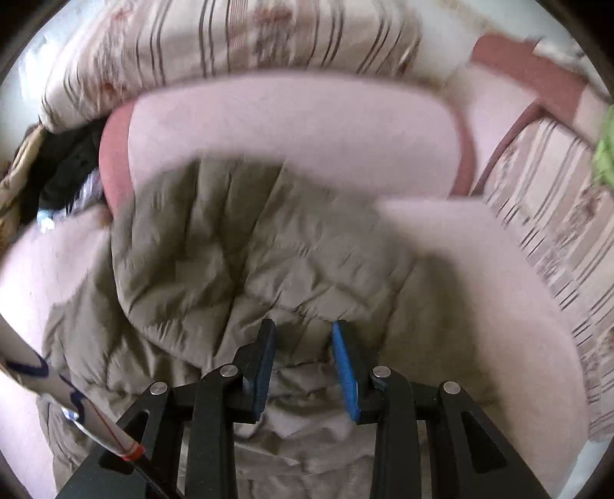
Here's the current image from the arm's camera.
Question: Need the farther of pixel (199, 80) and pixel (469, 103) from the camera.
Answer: pixel (469, 103)

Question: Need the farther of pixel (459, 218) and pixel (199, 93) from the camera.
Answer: pixel (459, 218)

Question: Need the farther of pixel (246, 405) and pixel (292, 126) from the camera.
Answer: pixel (292, 126)

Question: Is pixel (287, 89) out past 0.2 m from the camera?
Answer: yes

